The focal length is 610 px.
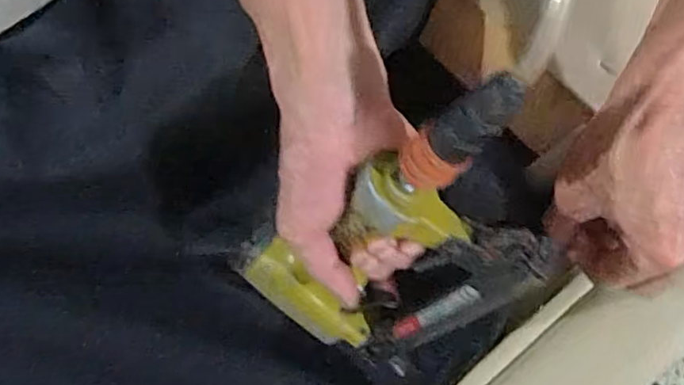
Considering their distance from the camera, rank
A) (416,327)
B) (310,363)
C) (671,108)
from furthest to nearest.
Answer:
(310,363) → (416,327) → (671,108)

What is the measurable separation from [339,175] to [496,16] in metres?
0.18

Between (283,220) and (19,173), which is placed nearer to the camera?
(283,220)

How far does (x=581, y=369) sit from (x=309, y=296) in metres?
0.18

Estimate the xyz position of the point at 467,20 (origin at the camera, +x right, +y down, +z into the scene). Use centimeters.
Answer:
(8.8, -12.2, 41.7)

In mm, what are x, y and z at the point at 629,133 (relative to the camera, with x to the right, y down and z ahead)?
(145, -30, 297)

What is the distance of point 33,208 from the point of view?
18.83 inches

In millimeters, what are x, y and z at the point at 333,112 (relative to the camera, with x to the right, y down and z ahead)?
(-4, -42, 316)

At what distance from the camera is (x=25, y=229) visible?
1.572ft

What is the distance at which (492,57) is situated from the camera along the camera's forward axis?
1.356 feet

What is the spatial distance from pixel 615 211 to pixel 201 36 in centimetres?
34.0

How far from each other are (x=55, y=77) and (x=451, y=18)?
0.32m

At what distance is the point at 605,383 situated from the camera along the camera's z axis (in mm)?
393

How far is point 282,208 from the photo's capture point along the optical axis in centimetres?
34.2

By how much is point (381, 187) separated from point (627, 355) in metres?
0.20

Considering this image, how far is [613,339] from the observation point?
0.39 meters

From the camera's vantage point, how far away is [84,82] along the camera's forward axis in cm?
49.1

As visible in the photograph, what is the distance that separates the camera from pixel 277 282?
408 mm

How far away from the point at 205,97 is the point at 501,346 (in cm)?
29.4

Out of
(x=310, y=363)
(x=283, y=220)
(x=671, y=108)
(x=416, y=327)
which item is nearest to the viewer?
(x=671, y=108)

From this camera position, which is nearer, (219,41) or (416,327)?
(416,327)

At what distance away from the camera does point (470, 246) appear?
12.57 inches

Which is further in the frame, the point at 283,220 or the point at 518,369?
the point at 518,369
